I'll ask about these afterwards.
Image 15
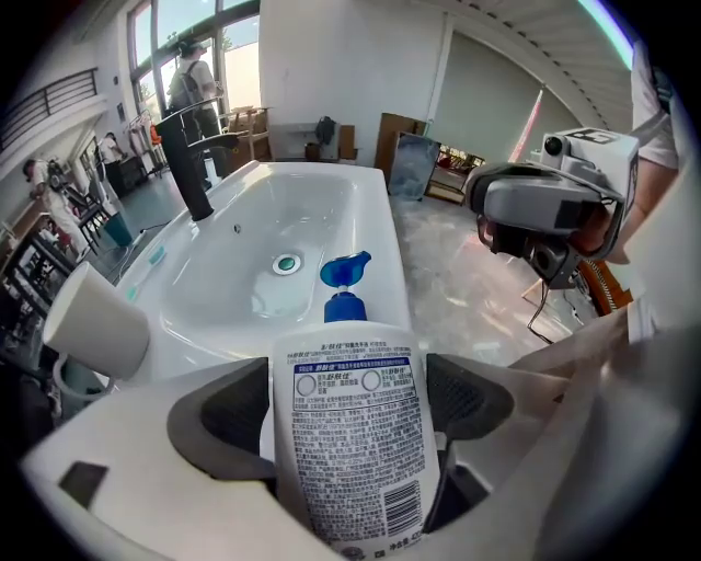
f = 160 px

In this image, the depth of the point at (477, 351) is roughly 97 centimeters.
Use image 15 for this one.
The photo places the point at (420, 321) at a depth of 109 centimeters.
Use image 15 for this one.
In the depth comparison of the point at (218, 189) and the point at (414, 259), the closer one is the point at (218, 189).
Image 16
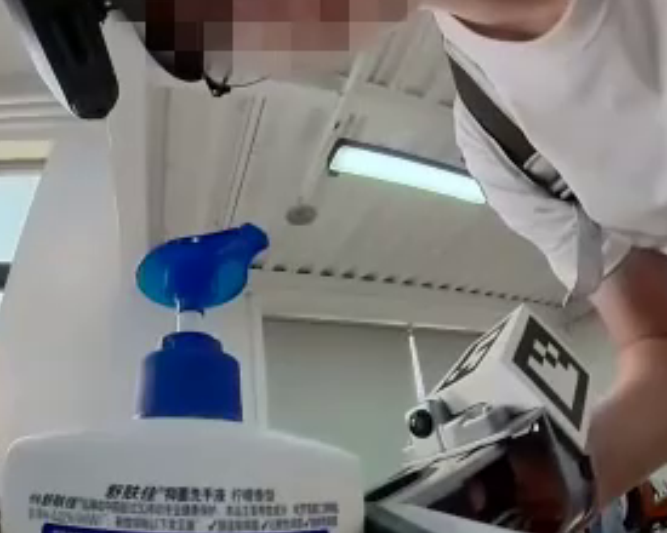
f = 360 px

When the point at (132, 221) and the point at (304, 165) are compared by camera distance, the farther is the point at (304, 165).
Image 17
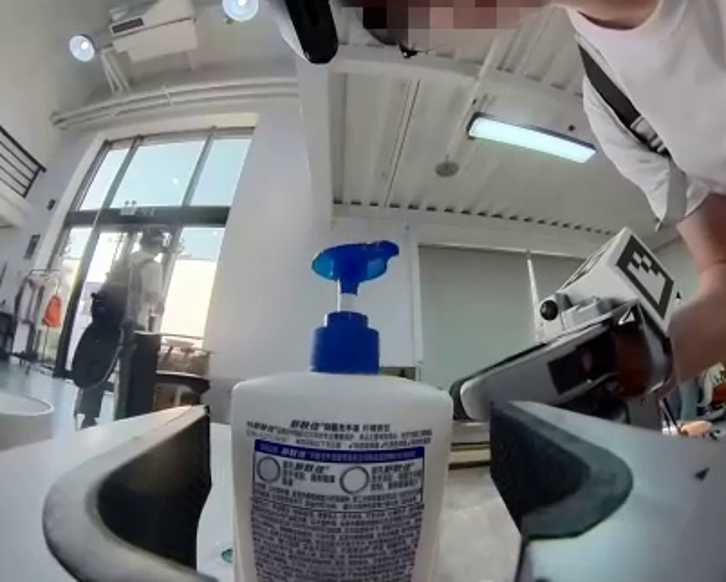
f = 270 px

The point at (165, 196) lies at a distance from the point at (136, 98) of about 228 centimeters.
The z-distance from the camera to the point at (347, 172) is 294 centimeters.
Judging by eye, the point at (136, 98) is 347 centimeters from the camera.
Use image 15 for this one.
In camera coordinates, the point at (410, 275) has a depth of 131 centimeters.
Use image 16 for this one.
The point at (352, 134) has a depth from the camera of 256 centimeters.
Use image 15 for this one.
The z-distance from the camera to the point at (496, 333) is 104 centimeters.
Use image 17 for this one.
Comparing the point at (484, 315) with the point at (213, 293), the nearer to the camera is the point at (213, 293).
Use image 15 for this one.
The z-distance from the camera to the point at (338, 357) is 7 centimeters.
